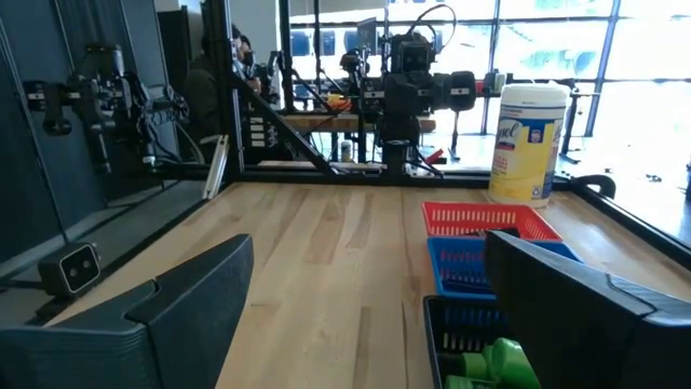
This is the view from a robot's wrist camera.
> How far forward must the end effector still travel before its fingertips come level with the black basket near (x=466, y=323)?
Estimated 0.153 metres.
> In the wrist-mounted camera's frame, is an up or a down shift needed to point at the black basket near (x=466, y=323)?
Camera frame says down.
> For the next grasp on the black basket near (x=466, y=323), shift left or shift right?
Should be right.
